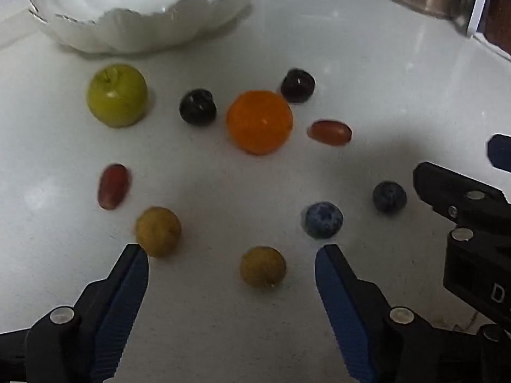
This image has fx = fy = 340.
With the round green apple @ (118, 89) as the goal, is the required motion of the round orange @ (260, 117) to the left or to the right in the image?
left
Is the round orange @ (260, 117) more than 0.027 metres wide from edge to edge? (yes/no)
yes
